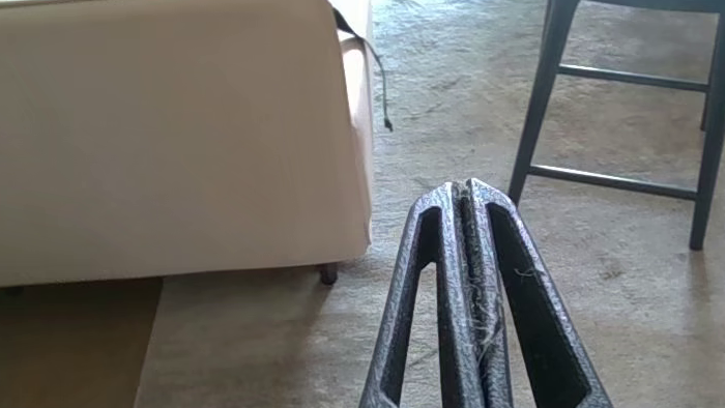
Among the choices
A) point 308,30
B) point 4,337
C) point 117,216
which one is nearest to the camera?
point 308,30

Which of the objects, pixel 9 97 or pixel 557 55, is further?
pixel 557 55

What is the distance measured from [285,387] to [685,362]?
2.298 feet

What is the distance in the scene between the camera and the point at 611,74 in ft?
4.751

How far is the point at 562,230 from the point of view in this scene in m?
1.331

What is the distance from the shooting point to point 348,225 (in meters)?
1.102

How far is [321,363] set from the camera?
46.93 inches

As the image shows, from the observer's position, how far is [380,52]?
179.8 cm

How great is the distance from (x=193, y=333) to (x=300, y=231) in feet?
1.109

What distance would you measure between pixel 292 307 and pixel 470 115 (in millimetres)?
646

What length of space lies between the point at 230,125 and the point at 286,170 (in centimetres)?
11.1

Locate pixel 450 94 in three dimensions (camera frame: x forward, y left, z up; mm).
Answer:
(1652, -218, 268)

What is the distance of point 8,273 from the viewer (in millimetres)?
1189

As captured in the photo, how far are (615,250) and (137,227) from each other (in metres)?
0.885

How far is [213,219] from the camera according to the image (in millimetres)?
1085

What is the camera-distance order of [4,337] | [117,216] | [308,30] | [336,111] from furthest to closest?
1. [4,337]
2. [117,216]
3. [336,111]
4. [308,30]

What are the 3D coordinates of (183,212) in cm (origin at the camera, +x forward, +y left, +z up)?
(107.2, 28.1, -1.6)

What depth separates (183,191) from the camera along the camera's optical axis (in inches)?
40.81

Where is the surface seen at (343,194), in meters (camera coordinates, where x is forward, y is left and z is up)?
(1.050, 0.029, 0.013)

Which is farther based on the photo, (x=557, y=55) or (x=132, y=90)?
(x=557, y=55)

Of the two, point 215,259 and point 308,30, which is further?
point 215,259

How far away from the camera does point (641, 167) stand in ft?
4.673

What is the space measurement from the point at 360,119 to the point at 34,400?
0.787 metres
